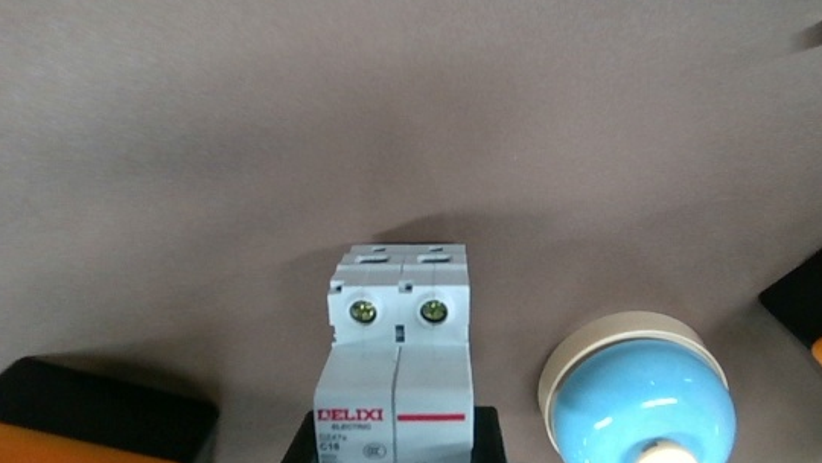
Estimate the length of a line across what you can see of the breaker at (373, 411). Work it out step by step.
Real span ≈ 3.6 cm
Edge pixels: (315, 411), (472, 411)
Span in pixels = 472 − 315 = 157 px
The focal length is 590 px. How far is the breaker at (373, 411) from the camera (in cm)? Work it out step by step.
Depth = focal length × real span ÷ span in pixels = 590 × 3.6 ÷ 157 = 13.5 cm
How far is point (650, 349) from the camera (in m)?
0.185
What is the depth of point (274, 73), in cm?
17.6
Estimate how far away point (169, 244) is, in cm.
19.6
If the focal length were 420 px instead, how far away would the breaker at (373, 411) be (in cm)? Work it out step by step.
Depth = focal length × real span ÷ span in pixels = 420 × 3.6 ÷ 157 = 9.6 cm
